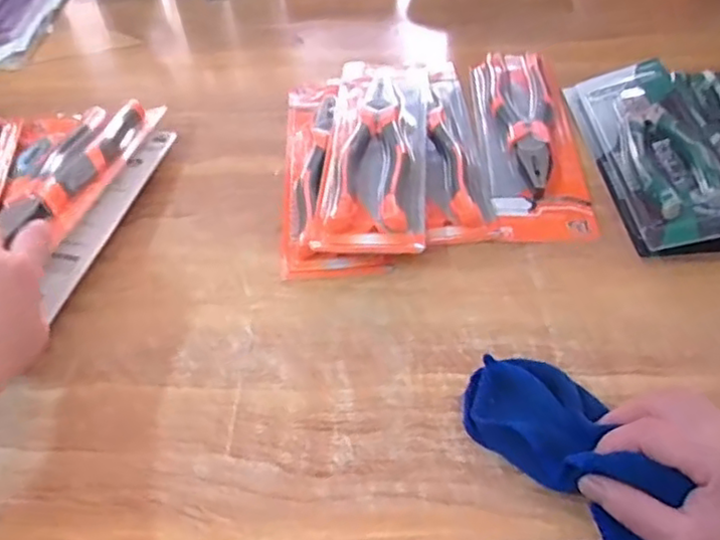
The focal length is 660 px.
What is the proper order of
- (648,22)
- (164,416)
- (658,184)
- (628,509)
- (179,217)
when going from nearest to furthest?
(628,509) → (164,416) → (658,184) → (179,217) → (648,22)

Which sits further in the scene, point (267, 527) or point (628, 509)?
point (267, 527)

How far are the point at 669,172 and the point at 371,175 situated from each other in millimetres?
229

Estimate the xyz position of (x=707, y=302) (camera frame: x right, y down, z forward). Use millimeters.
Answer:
(240, 22, 448)

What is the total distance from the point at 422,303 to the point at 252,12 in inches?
23.62

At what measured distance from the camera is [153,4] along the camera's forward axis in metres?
0.898

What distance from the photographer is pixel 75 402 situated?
436 millimetres

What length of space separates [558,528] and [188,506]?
0.205 meters

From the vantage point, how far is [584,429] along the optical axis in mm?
373

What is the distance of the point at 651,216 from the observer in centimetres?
48.3

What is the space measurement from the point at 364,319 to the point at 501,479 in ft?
0.458

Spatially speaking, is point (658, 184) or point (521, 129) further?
point (521, 129)

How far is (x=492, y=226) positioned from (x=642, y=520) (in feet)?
0.826

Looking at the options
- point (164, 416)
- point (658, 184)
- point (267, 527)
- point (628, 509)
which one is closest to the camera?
point (628, 509)

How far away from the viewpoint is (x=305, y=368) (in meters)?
0.439

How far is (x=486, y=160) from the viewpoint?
0.570 meters

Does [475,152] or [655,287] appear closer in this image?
[655,287]

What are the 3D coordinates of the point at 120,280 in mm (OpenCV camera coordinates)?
(-175, 6, 500)

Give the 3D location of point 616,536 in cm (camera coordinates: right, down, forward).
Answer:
(13.2, 13.6, 34.3)

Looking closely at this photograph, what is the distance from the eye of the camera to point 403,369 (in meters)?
0.437

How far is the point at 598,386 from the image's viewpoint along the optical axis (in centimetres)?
41.9

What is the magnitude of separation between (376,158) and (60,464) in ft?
1.000

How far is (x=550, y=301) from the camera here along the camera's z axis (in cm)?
46.5
